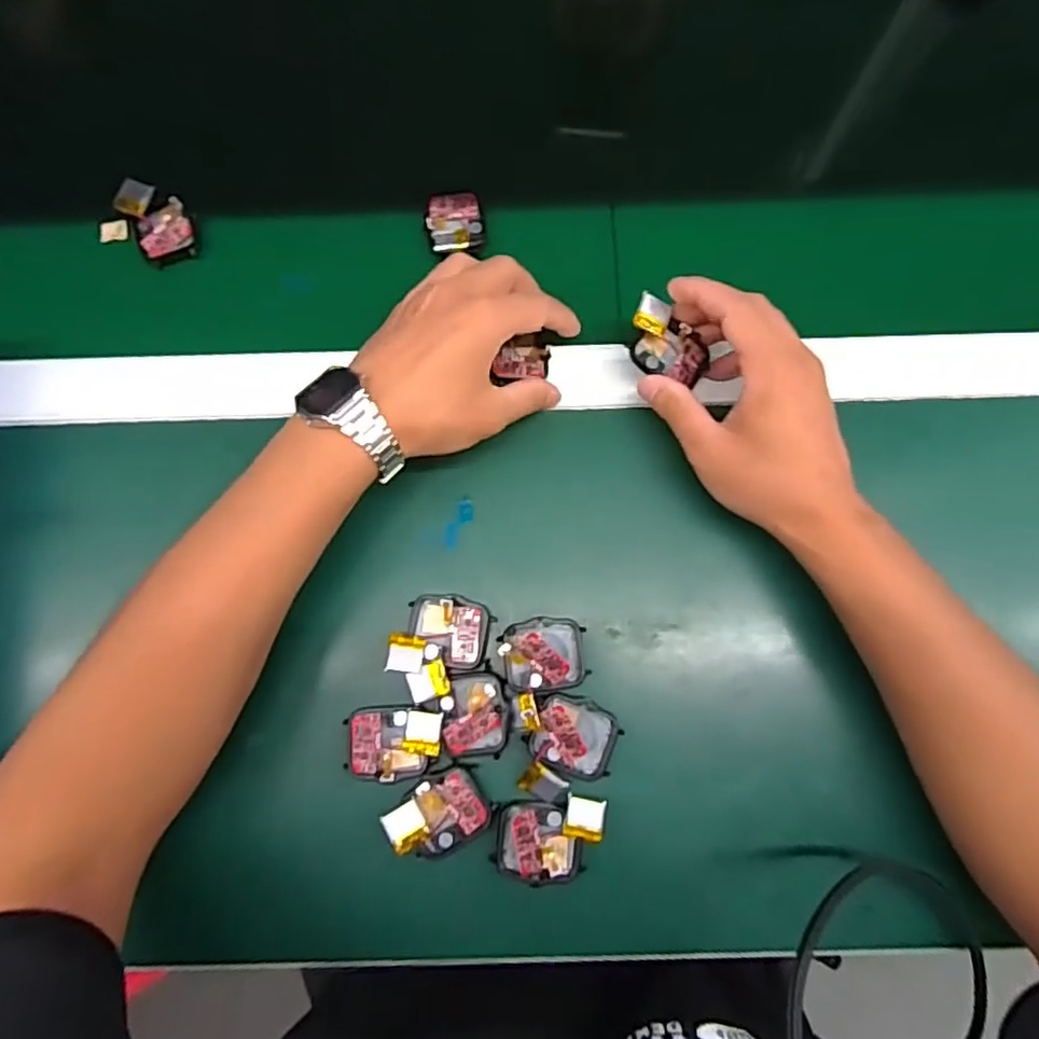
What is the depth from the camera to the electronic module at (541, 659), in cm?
36.6
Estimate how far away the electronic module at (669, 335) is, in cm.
37.5
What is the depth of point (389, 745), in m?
0.349
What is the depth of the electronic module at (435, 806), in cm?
34.3
